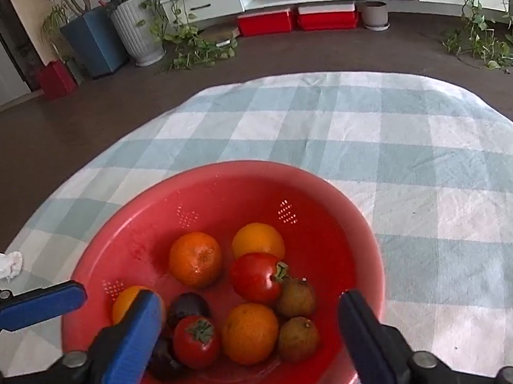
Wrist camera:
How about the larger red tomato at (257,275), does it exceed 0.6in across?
Yes.
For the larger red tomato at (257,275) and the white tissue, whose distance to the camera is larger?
The white tissue.
